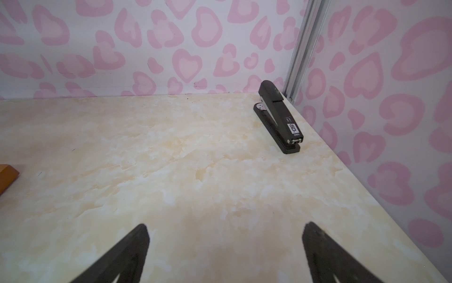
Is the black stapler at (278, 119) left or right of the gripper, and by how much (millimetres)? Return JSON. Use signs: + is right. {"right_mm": 101}
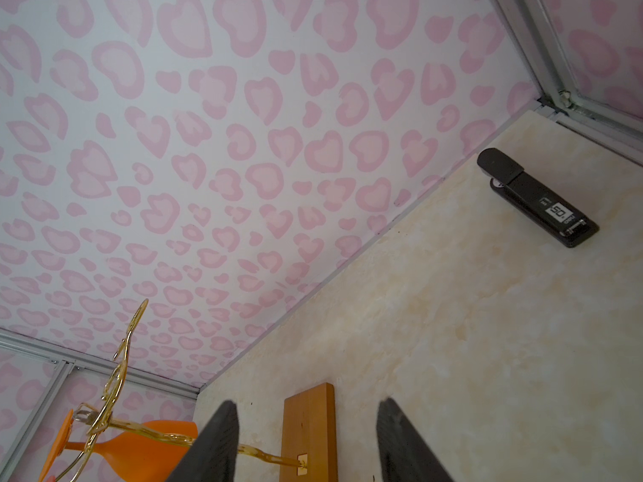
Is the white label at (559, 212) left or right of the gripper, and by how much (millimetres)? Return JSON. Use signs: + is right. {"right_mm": 280}
